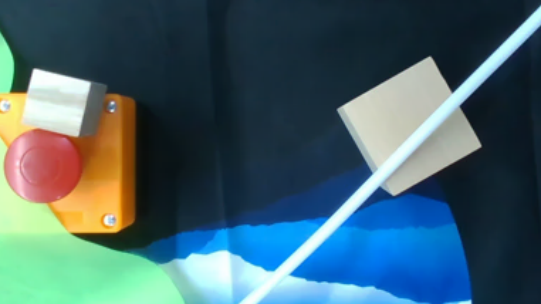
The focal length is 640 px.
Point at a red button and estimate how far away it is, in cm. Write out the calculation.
Pixel: (44, 164)
Endpoints: (6, 158), (79, 176)
Apparent size = sqrt((79 - 6)^2 + (176 - 158)^2) = 75 px
Actual size: about 3.8 cm
Depth = focal length * actual size / apparent size = 640 * 3.8 / 75 = 32.4 cm
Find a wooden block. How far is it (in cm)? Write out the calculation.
Pixel: (63, 110)
Endpoints: (57, 133), (70, 78)
Apparent size = sqrt((70 - 57)^2 + (133 - 78)^2) = 57 px
Actual size: about 2.9 cm
Depth = focal length * actual size / apparent size = 640 * 2.9 / 57 = 32.6 cm
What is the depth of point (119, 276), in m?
0.400
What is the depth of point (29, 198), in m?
0.337
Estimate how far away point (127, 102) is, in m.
0.372
